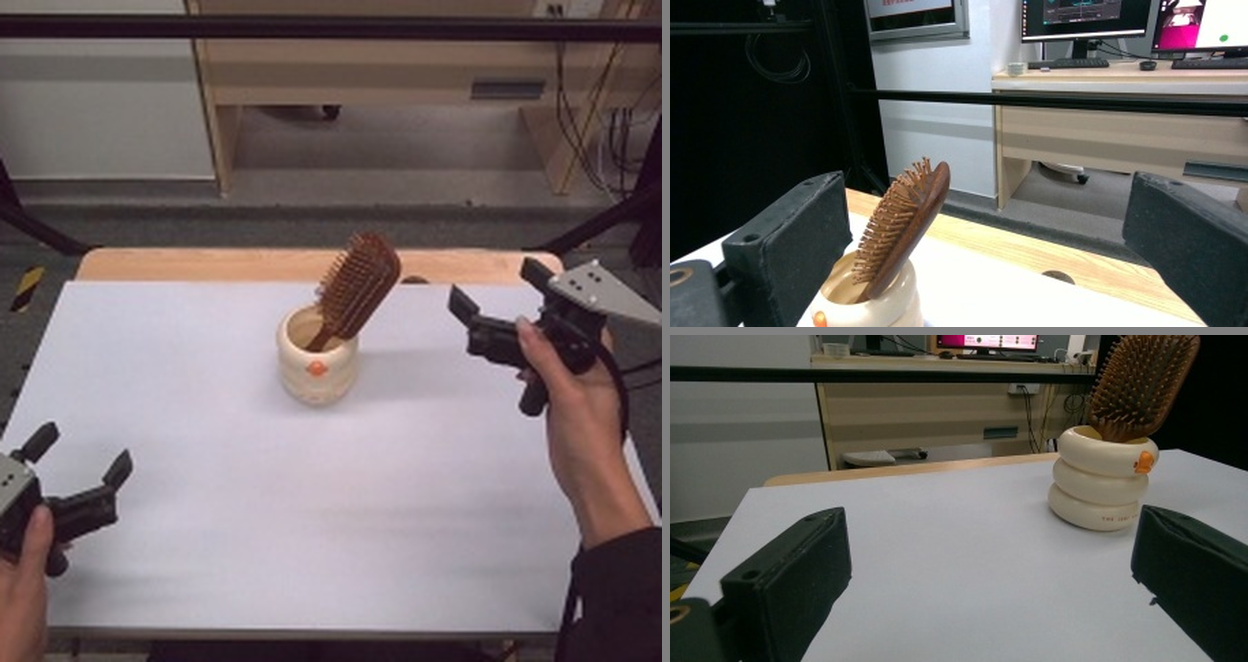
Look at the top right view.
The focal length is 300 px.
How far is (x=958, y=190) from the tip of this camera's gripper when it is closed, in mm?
1623

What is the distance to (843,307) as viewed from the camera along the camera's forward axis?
252mm

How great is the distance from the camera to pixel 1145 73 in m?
1.180

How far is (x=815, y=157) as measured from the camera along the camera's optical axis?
5.182 feet

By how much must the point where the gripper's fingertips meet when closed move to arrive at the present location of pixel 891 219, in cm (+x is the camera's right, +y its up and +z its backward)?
(-5.9, -3.6, -11.0)

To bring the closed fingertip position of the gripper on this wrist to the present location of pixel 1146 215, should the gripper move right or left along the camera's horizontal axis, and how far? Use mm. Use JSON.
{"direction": "right", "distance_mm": 45}

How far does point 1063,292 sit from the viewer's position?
1.213 feet

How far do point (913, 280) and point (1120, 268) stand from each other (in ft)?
1.029

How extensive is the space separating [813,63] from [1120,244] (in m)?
1.705

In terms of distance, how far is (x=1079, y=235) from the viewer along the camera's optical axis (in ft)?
4.622

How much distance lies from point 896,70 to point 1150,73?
119.5cm

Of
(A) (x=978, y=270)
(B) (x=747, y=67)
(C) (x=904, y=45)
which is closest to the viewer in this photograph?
(A) (x=978, y=270)

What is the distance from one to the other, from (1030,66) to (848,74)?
2.958 ft

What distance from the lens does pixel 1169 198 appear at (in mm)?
77

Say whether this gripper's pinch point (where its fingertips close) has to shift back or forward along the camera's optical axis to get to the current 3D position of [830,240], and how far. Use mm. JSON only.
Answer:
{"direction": "back", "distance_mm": 29}

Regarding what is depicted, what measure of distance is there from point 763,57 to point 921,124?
796mm

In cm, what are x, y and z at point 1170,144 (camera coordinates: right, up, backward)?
(83.8, 7.8, -115.9)

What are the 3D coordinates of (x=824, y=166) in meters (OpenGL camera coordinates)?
(-0.738, -0.019, -1.632)

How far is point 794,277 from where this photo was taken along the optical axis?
68 millimetres

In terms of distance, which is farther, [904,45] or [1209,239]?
[904,45]

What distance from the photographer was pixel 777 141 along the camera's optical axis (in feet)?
4.635

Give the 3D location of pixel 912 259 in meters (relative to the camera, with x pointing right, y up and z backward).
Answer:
(-0.070, -0.146, -0.448)

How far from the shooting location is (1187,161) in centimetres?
115.7

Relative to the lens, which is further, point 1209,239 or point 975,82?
point 975,82

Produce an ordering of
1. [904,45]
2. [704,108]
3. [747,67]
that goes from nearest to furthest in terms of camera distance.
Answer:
[704,108]
[747,67]
[904,45]

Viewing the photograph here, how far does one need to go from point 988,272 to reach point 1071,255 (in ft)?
0.461

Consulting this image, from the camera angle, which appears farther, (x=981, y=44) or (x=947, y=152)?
(x=947, y=152)
